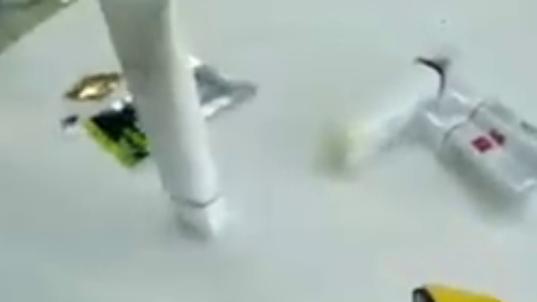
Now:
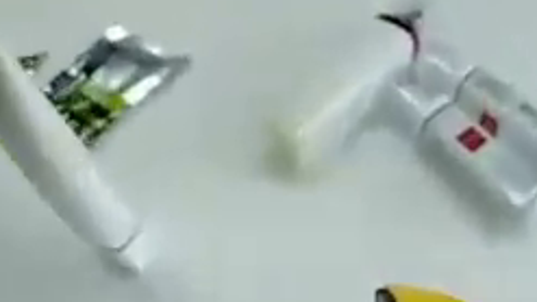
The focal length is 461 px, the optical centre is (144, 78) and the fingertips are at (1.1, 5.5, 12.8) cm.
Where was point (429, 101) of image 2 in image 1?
[450, 120]
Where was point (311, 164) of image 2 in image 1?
[356, 162]
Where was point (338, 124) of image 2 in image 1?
[379, 134]
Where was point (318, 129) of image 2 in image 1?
[364, 134]
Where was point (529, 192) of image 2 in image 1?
[526, 182]
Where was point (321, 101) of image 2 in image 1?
[366, 116]
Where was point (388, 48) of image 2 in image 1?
[421, 83]
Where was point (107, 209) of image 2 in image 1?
[201, 164]
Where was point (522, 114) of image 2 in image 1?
[523, 131]
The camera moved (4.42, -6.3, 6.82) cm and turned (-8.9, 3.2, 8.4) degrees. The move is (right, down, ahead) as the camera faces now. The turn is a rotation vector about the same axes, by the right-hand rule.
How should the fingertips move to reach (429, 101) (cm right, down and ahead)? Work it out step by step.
Same point in image 1: (450, 120)
Lens distortion: noticeable, but triangulation still works here
Corrected for the turn = (450, 120) rotated by (8.9, -3.2, -8.4) degrees = (413, 6)
Parallax in y = 6 - 101 = -95 px
Pixels from centre = 6 - 78 = -72 px
Depth = (focal length * move down - pixels from centre * move ahead) / parallax = (461 * (-6.3) - (-72) * 6.82) / (-95) = (-2904.3 - (-491.04)) / (-95) = -2413.26 / (-95) = 25.4 cm
Right of the camera ≈ 18.2 cm
Down from the camera ≈ 1.4 cm
Offset = (right, down, depth) - fingertips = (18.2, 1.4, 25.4) - (1.1, 5.5, 12.8) = (17.1, -4.1, 12.6) cm
Between the fingers? no
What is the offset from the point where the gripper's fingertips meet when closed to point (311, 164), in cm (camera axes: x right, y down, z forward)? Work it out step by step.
Same point in image 1: (356, 162)
Lens distortion: noticeable, but triangulation still works here
Corrected for the turn = (356, 162) rotated by (8.9, -3.2, -8.4) degrees = (328, 60)
Parallax in y = 60 - 164 = -104 px
Pixels from centre = 60 - 78 = -18 px
Depth = (focal length * move down - pixels from centre * move ahead) / parallax = (461 * (-6.3) - (-18) * 6.82) / (-104) = (-2904.3 - (-122.76)) / (-104) = -2781.54 / (-104) = 26.7 cm
Right of the camera ≈ 10.3 cm
Down from the camera ≈ 5.3 cm
Offset = (right, down, depth) - fingertips = (10.3, 5.3, 26.7) - (1.1, 5.5, 12.8) = (9.2, -0.2, 13.9) cm
Between the fingers? no
